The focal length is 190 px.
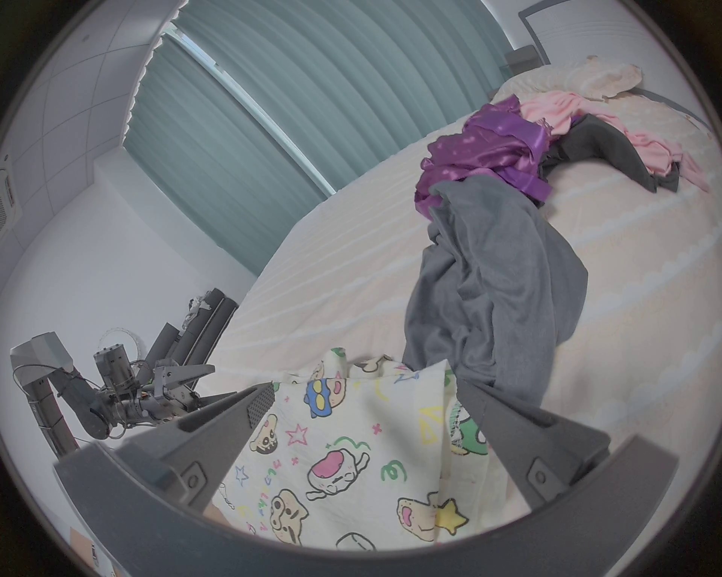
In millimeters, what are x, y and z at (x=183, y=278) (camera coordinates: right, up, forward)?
(-2192, 132, 1883)

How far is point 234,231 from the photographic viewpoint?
6.363ft

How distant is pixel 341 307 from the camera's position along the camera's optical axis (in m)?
0.31

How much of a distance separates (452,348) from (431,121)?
155.9cm

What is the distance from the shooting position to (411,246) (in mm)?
294

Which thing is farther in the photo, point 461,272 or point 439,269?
point 439,269

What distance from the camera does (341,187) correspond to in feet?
4.88

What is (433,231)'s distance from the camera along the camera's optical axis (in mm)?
205

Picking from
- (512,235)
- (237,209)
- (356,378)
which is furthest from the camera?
(237,209)

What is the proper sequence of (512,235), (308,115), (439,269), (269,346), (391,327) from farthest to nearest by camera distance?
(308,115)
(269,346)
(391,327)
(439,269)
(512,235)

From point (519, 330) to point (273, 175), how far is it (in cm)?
189.7

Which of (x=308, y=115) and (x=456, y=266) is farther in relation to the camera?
(x=308, y=115)

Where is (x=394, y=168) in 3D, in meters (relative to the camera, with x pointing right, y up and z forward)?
(0.137, 0.489, 0.708)

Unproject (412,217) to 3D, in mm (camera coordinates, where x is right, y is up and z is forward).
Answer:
(98, 137, 353)

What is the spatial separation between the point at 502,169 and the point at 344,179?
1502mm

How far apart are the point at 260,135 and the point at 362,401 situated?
6.089 ft

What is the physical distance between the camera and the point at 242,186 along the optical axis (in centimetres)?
153.5

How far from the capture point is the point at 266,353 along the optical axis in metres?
0.37

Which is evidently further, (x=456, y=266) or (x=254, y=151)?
(x=254, y=151)

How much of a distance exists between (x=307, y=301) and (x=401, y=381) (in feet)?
1.02

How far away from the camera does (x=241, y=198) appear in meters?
1.63

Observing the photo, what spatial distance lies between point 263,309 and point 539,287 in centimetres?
63.3

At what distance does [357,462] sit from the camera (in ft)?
0.34
